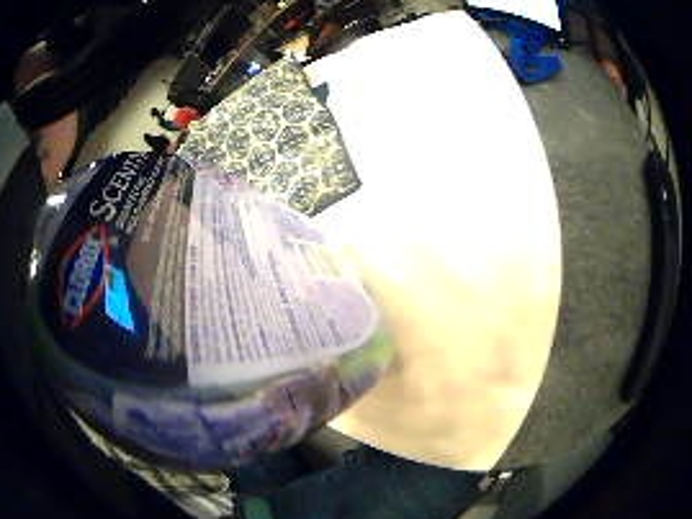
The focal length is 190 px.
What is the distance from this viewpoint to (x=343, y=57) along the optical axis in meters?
0.19

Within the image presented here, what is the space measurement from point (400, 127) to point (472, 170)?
0.07m

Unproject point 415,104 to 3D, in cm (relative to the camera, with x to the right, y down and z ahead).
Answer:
(5.8, -11.9, 11.8)

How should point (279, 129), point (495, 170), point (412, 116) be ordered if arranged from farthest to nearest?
1. point (279, 129)
2. point (412, 116)
3. point (495, 170)

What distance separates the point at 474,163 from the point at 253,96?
0.832 feet

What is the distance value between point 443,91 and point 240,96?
23.7 cm

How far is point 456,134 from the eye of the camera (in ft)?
0.32

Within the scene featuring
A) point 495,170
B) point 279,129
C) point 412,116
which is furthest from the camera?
point 279,129

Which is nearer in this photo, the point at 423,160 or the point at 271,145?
the point at 423,160

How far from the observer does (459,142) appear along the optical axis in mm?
97

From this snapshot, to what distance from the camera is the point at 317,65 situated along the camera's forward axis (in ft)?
0.74

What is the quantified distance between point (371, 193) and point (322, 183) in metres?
0.04

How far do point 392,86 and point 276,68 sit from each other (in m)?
0.19

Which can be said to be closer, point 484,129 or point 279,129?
point 484,129

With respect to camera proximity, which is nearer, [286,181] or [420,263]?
[420,263]

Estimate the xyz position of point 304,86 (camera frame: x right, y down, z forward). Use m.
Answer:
(-0.049, -0.223, 0.185)

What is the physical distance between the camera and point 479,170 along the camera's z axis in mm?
90

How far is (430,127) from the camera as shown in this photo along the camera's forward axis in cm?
10.9

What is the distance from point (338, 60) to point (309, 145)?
18.6 centimetres

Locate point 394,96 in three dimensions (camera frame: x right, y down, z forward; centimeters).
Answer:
(4.6, -14.0, 13.0)

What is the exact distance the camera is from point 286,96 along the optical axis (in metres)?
0.17

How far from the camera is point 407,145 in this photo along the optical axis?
0.393ft

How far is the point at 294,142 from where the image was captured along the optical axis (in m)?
0.18
